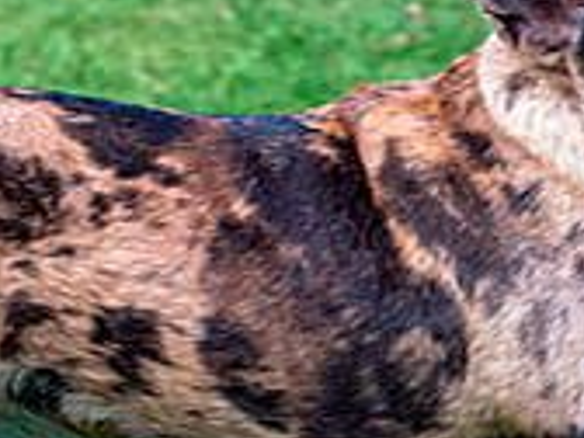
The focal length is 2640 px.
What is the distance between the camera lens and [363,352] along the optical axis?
3852 mm

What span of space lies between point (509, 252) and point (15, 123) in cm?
75

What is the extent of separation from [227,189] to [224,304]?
0.63ft

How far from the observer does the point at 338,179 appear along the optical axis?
3.99 meters

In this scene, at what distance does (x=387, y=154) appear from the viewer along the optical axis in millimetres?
4017

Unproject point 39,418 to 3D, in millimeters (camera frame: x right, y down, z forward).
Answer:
(-369, 293, 3867)

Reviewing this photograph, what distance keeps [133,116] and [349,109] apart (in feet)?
1.30

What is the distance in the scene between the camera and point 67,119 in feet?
12.8

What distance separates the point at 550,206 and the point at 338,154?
0.35 meters

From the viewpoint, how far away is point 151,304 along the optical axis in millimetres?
3768

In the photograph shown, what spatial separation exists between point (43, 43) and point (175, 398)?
5159 millimetres

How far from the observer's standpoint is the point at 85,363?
149 inches

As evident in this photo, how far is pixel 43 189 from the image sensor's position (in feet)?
12.3

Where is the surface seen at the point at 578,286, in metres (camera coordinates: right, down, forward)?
(0.42, 0.10, 3.85)

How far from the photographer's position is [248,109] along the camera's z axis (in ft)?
25.5

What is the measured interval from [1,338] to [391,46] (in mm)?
5040

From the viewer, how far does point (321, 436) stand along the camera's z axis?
12.8ft

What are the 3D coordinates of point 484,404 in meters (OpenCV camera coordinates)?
(0.28, 0.27, 3.87)
